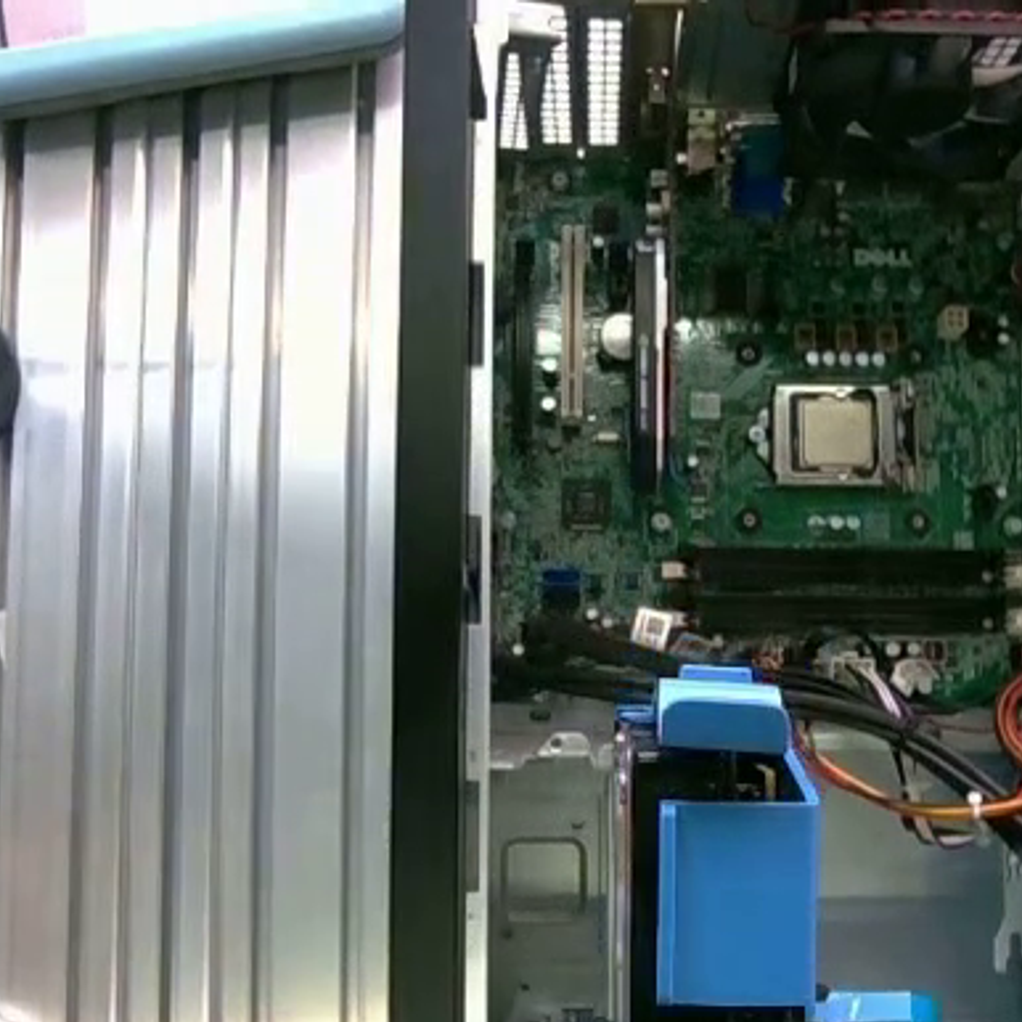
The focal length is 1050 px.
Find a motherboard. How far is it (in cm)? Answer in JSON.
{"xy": [761, 371], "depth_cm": 46.3}
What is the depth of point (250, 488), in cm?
46.6
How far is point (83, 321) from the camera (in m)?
0.470
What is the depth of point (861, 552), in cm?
45.4
